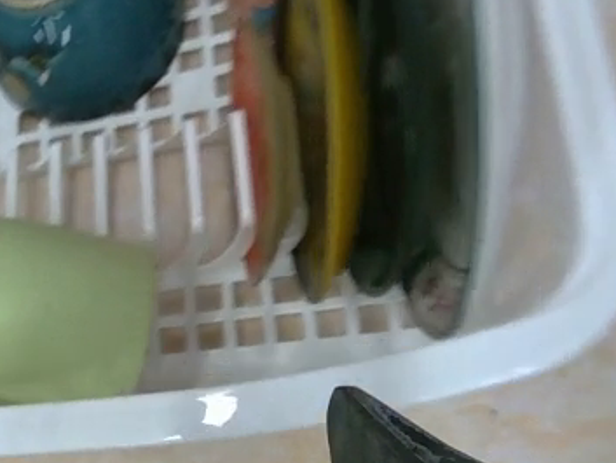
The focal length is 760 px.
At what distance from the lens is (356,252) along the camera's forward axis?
301mm

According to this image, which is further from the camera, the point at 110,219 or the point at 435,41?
the point at 110,219

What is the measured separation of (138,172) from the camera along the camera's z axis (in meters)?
0.41

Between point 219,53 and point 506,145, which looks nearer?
point 506,145

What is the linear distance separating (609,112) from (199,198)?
0.21 metres

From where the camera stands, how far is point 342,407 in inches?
5.50

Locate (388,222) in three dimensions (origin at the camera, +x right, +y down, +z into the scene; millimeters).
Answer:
(27, -3, 280)

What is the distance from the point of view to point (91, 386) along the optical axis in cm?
29.8

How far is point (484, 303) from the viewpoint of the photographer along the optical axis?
244 mm

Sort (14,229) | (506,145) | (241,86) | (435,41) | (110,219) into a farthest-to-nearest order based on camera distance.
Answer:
(110,219) > (241,86) > (14,229) > (435,41) > (506,145)

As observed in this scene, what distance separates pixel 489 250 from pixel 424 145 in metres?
0.05

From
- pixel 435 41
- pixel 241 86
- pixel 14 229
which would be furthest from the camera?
pixel 241 86

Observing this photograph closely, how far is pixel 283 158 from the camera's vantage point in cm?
30.4

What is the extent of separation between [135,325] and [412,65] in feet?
0.48

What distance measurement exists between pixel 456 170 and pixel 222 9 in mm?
227

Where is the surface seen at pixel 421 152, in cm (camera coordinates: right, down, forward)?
(3.5, -2.5, 25.9)

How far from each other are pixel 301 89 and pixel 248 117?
0.03 metres

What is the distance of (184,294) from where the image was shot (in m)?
0.39

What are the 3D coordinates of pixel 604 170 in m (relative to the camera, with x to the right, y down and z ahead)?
(0.086, -0.017, 0.247)

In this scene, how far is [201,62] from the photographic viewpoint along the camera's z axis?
43.3 centimetres

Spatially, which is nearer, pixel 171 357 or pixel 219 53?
pixel 171 357

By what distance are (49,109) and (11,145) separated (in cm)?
3.8

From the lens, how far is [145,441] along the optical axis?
227 millimetres
